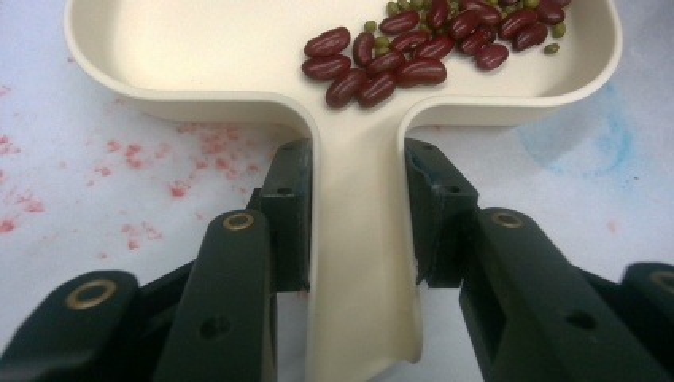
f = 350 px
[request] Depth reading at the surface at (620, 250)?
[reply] 11.9 centimeters
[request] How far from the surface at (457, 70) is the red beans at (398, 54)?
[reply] 2.3 centimeters
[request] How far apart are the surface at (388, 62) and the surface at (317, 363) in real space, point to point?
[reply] 9.1 centimeters
